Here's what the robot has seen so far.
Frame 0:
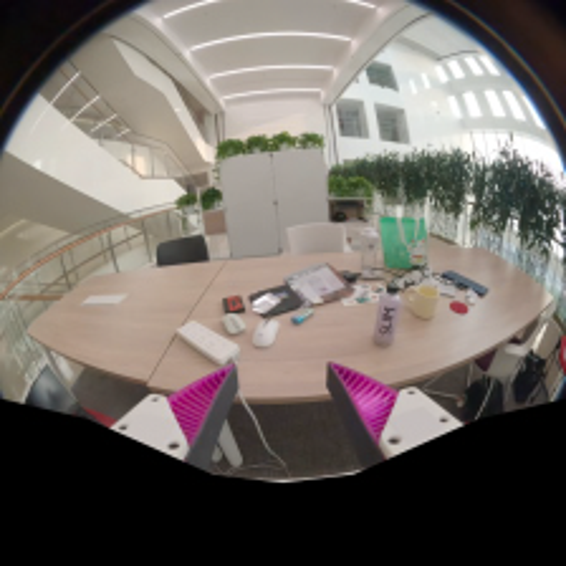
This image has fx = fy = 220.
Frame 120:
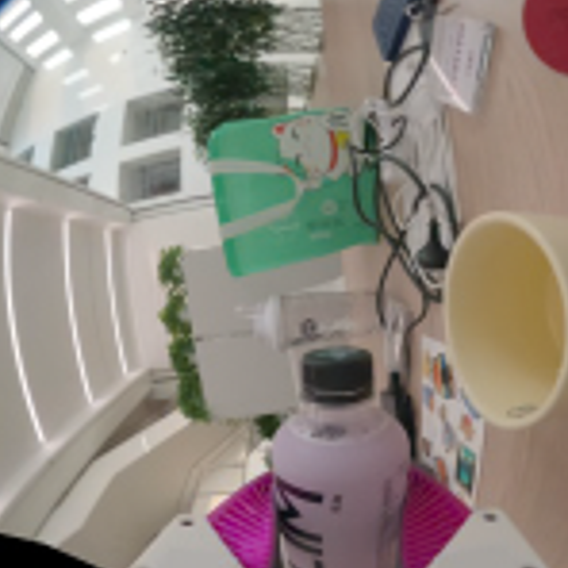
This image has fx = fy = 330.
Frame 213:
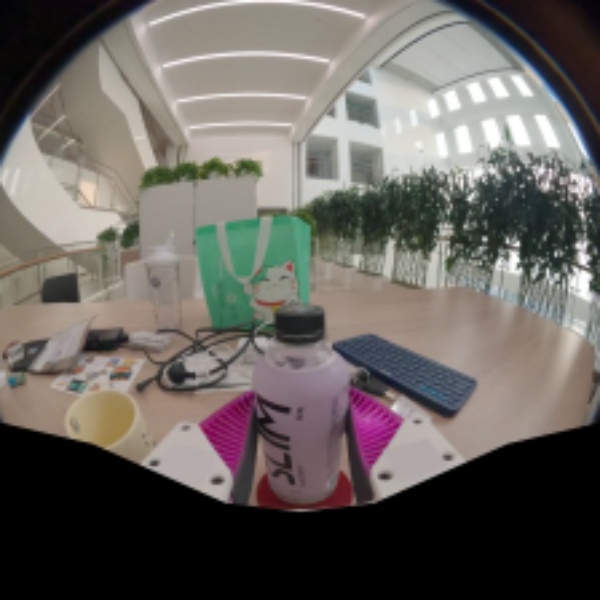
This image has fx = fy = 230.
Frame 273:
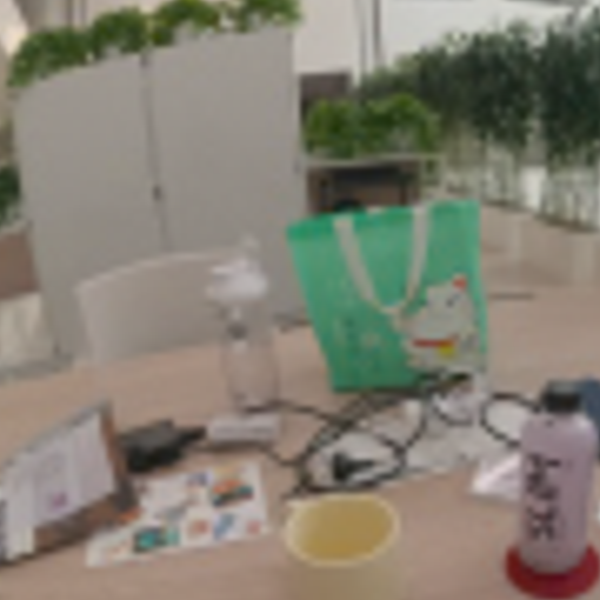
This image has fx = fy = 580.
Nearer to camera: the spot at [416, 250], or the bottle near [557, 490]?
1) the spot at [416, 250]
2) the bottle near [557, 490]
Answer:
2
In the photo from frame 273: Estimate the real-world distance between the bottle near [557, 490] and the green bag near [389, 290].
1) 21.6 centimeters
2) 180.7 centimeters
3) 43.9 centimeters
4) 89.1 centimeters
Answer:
3
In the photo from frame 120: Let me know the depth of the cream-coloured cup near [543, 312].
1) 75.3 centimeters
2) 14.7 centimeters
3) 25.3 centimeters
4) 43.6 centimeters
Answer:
2
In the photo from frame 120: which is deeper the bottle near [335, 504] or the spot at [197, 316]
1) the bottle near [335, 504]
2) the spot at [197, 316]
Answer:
2
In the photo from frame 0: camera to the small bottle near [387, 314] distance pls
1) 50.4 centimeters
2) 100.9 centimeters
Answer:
1
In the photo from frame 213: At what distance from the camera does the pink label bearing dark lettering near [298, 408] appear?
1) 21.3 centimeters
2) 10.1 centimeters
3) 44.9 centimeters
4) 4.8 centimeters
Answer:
2
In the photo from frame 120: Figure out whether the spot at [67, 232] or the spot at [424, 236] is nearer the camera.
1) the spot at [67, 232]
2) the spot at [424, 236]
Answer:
2
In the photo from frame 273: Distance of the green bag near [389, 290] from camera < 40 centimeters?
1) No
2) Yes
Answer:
1
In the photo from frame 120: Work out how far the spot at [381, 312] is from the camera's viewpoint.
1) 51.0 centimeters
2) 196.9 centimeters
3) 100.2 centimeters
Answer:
1
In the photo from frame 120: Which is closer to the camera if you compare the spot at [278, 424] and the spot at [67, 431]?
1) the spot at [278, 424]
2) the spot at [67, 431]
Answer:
1
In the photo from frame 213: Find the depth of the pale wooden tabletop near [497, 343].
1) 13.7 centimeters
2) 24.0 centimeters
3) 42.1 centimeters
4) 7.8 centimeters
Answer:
3
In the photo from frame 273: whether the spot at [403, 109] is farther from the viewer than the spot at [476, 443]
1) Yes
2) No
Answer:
1
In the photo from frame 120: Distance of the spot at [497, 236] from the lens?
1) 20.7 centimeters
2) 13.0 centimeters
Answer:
2
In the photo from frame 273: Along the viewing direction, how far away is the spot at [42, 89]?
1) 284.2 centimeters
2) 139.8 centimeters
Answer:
1
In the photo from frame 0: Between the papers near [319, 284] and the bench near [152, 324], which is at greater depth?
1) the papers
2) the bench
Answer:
1
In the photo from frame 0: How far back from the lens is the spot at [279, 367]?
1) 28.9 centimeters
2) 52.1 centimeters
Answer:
2
